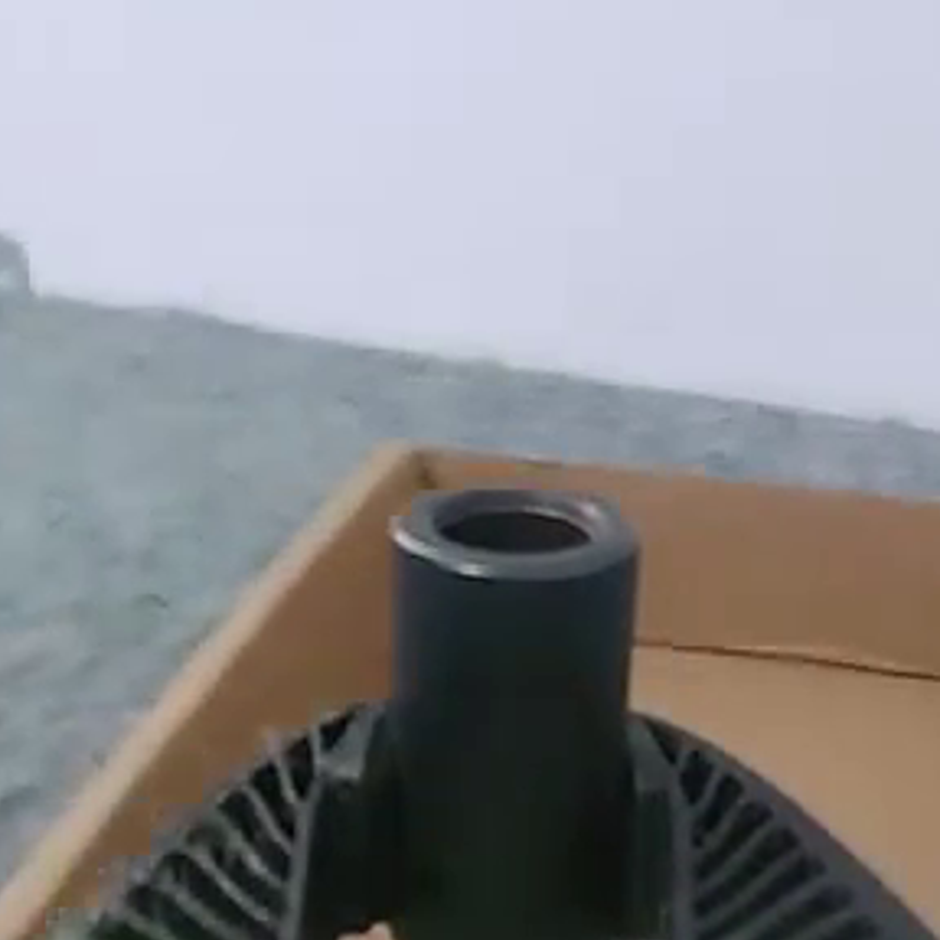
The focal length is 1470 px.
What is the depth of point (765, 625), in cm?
30.2
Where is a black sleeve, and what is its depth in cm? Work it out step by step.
Location: (514, 719)
Endpoints: (383, 739), (628, 739)
Apparent span = 628 - 383 = 245 px
True span ≈ 1.9 cm
Depth = focal length · true span / apparent span = 1470 · 1.9 / 245 = 11.4 cm
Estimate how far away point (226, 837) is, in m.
0.102
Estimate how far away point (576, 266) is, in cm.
43.6
